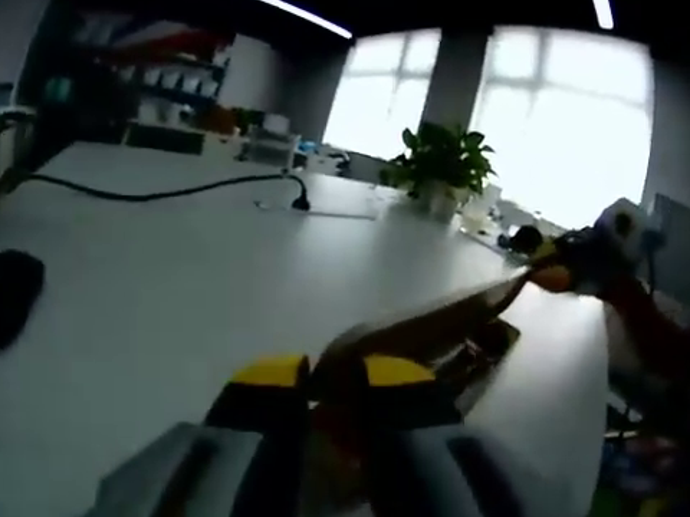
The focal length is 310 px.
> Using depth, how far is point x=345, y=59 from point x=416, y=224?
roughly 390.9 cm
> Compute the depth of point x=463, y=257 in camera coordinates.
roughly 59.0 cm
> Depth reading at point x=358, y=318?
roughly 26.6 cm
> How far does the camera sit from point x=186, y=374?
roughly 14.4 cm
